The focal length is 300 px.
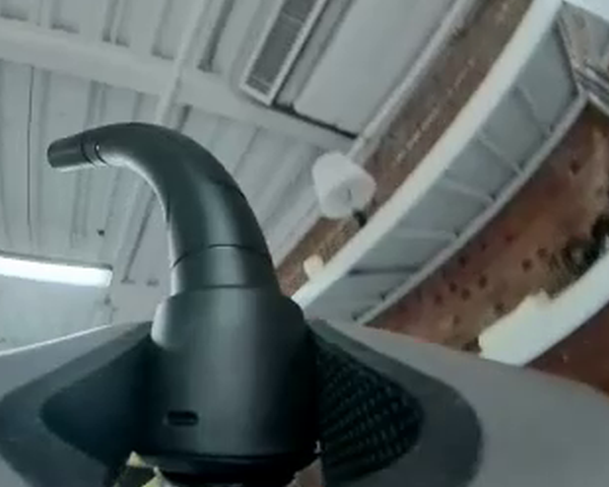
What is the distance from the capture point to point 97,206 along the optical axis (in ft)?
5.399

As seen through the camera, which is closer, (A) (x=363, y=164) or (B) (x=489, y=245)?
(B) (x=489, y=245)

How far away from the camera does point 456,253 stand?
4.370 ft

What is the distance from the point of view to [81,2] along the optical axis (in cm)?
75.1

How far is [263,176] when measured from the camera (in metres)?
2.006

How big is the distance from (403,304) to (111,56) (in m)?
1.757

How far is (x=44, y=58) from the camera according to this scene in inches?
28.11

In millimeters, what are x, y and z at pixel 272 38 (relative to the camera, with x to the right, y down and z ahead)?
(-95, -847, 1058)

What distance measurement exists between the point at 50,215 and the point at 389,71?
2244 mm

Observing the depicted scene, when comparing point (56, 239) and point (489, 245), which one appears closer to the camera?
point (489, 245)

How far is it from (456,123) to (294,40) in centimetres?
76.4

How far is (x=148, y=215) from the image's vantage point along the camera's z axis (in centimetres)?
191.6

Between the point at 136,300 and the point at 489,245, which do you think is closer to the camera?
the point at 489,245

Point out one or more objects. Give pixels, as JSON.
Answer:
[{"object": "smooth black cuff", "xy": [225, 353]}]

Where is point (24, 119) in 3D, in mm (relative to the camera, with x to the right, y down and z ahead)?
(-1409, -584, 997)

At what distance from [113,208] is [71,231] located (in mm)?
409

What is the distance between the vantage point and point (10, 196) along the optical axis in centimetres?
128.3

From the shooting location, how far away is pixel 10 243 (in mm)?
1561
